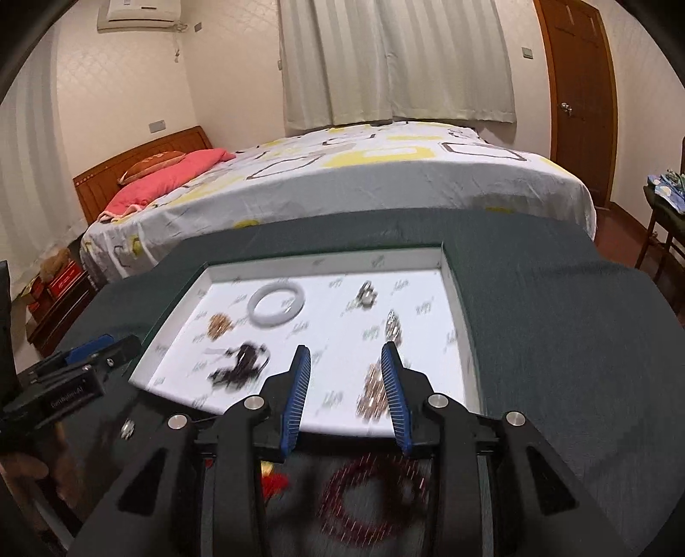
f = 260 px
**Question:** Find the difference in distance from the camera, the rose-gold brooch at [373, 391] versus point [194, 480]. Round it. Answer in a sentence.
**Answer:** Relative to point [194, 480], the rose-gold brooch at [373, 391] is further back by 14 cm.

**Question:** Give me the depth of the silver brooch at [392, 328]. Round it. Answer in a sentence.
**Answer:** The silver brooch at [392, 328] appears at a camera distance of 24 cm.

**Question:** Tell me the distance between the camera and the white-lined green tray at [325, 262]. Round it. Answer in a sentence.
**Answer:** The picture puts the white-lined green tray at [325, 262] at a depth of 32 cm.

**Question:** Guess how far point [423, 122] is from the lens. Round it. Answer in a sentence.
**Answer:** Relative to the camera, point [423, 122] sits at a depth of 142 cm.

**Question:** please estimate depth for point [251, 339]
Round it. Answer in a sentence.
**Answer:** From where the picture was taken, point [251, 339] is about 26 cm away.

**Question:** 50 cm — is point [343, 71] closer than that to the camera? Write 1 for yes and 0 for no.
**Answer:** 0

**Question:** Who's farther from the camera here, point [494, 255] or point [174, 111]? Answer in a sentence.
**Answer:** Of point [494, 255] and point [174, 111], the one farther from the camera is point [174, 111].

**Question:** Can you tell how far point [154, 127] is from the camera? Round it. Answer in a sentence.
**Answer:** The estimated depth of point [154, 127] from the camera is 133 cm.

